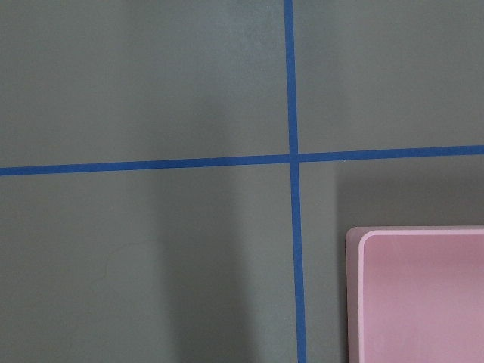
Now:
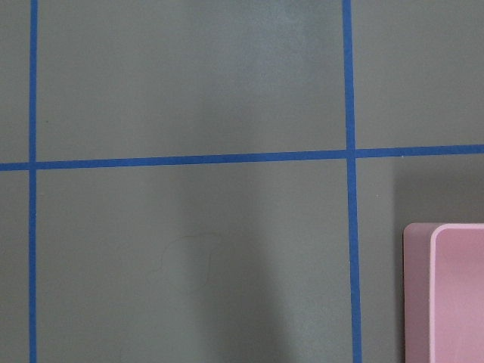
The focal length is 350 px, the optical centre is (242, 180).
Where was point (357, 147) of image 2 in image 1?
[299, 152]
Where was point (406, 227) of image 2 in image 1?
[348, 231]
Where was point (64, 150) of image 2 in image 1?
[4, 157]
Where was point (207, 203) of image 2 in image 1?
[151, 209]
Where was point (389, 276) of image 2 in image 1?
[333, 280]
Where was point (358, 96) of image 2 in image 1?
[300, 100]
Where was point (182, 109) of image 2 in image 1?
[125, 114]
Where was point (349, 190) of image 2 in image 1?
[293, 195]
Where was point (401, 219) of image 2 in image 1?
[344, 223]
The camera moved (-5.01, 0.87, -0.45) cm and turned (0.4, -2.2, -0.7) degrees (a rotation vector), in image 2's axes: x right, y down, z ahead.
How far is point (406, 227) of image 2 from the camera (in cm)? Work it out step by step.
Same point in image 1: (348, 231)
Lens distortion: small
Without the rotation = (348, 231) rotated by (-0.4, 2.2, 0.7) degrees = (362, 236)
Disparity in x = 362 - 406 = -44 px
Pixels from centre = 362 - 242 = 120 px
Depth = (focal length * move right - pixels from centre * move ahead) / disparity = (350 * (-5.01) - 120 * (-0.45)) / (-44) = (-1753.5 - (-54)) / (-44) = -1699.5 / (-44) = 38.6 cm
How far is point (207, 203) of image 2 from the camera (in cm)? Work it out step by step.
Same point in image 1: (151, 209)
Lens distortion: small
Without the rotation = (151, 209) rotated by (-0.4, 2.2, 0.7) degrees = (165, 210)
Disparity in x = 165 - 207 = -42 px
Pixels from centre = 165 - 242 = -77 px
Depth = (focal length * move right - pixels from centre * move ahead) / disparity = (350 * (-5.01) - (-77) * (-0.45)) / (-42) = (-1753.5 - 34.65) / (-42) = -1788.15 / (-42) = 42.6 cm
